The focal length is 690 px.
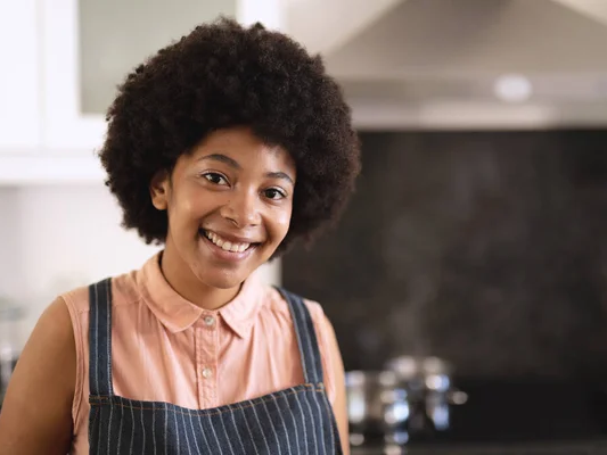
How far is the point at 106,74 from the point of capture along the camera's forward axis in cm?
145

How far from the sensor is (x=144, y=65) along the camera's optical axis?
83cm

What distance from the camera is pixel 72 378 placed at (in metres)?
0.81

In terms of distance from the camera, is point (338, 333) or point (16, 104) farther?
point (338, 333)

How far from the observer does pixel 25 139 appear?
1429mm

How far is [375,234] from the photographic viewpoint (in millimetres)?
1887

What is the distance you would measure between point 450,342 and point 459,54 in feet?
2.88

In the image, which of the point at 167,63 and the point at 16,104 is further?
the point at 16,104

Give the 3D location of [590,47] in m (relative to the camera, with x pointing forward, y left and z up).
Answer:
(1.40, -0.58, 0.37)

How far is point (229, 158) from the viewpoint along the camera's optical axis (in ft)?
2.47

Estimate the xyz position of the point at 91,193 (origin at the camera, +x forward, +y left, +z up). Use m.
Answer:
(1.85, 0.56, 0.09)

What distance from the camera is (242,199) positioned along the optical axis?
2.48 feet

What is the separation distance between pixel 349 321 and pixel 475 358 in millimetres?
375

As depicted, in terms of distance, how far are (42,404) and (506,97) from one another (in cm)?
103

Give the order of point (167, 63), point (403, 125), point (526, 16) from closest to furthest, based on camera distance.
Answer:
point (167, 63)
point (526, 16)
point (403, 125)

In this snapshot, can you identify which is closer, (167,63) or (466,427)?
(167,63)

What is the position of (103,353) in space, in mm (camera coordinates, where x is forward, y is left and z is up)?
(812, 234, -147)

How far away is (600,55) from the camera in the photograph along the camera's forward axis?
1394 millimetres

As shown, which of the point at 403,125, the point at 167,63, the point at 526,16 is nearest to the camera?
the point at 167,63

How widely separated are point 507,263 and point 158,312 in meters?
1.29

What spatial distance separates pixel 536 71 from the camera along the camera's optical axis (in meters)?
1.39

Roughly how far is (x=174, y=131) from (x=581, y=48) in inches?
38.6

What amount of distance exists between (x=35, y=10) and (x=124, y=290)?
80 centimetres
